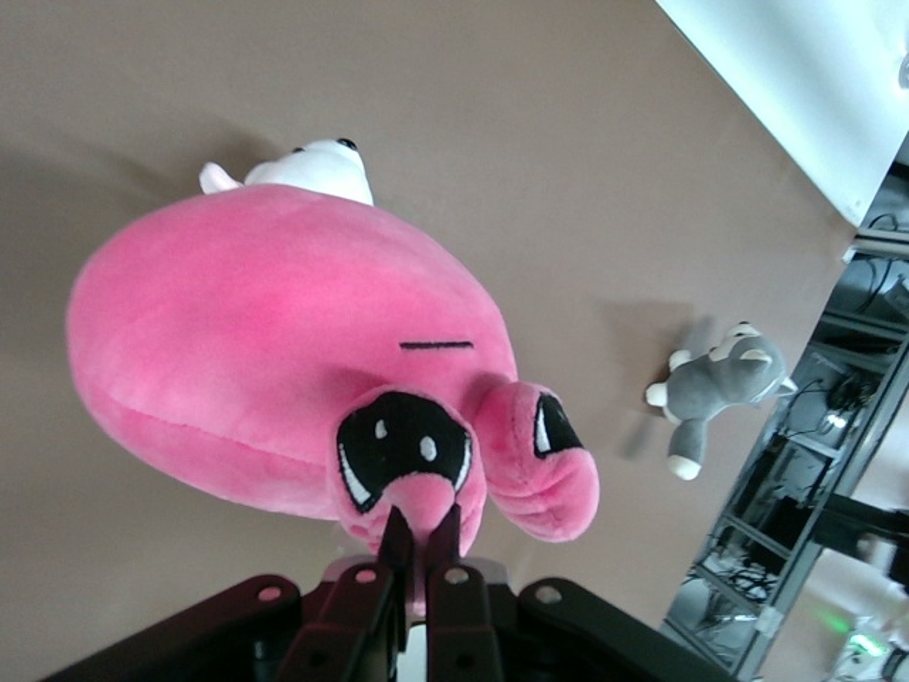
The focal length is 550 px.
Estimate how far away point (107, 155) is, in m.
0.464
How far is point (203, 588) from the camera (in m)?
0.625
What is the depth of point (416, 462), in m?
0.160
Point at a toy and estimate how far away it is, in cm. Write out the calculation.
Location: (279, 344)
Endpoints: (78, 278), (581, 444)
Span in the image = √((581 - 78)² + (444 - 278)²) = 530 px
True span ≈ 19.3 cm
Distance from the camera = focal length · true span / span in the image = 550 · 19.3 / 530 = 20.0 cm
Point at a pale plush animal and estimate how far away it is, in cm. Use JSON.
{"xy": [327, 166], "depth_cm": 41.4}
